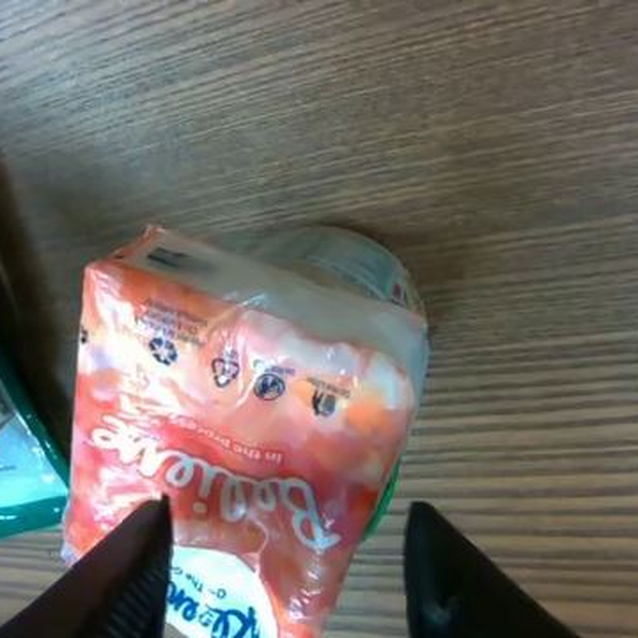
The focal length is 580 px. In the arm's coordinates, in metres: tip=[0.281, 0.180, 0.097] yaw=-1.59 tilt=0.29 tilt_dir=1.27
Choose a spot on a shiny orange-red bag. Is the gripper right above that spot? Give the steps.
Shiny orange-red bag: pixel (240, 426)
Going straight down, the gripper lands at: (285, 529)
Gap right in the image ≈ -0.005 m
Gap up in the image ≈ 0.021 m
Image right, in the arm's axes = (cos(yaw), sin(yaw)) = (cos(-1.59), sin(-1.59)) = (-0.019, -1.000)
Image up, in the arm's axes = (-sin(yaw), cos(yaw)) = (1.000, -0.019)
Move = gap right * image right + gap up * image up = -0.005 * (-0.019, -1.000) + 0.021 * (1.000, -0.019) = (0.021, 0.005) m
New position = tip + move = (0.281, 0.180) + (0.021, 0.005) = (0.302, 0.185) m
Distance to move = sqrt(0.021^2 + 0.005^2) = 0.022 m
Lined up (within 0.02 m)? 0.022 >= 0.02, so no
